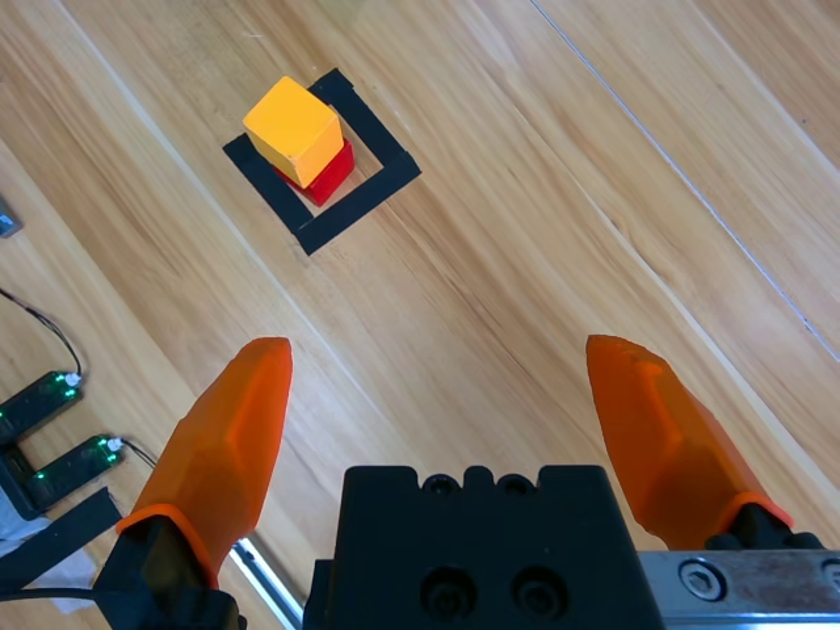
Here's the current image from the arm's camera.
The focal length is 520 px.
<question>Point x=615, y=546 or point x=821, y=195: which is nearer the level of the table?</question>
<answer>point x=821, y=195</answer>
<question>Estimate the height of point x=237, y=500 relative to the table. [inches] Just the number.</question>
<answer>9.9</answer>
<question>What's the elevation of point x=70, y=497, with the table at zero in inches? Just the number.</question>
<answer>0.0</answer>
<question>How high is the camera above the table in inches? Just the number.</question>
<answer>14.2</answer>
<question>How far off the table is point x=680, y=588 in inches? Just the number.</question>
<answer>11.2</answer>
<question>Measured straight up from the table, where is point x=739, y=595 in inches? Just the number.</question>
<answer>11.3</answer>
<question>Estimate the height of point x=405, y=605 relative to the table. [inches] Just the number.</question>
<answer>11.6</answer>
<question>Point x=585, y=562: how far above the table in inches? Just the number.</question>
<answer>11.4</answer>
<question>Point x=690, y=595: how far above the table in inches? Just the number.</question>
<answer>11.3</answer>
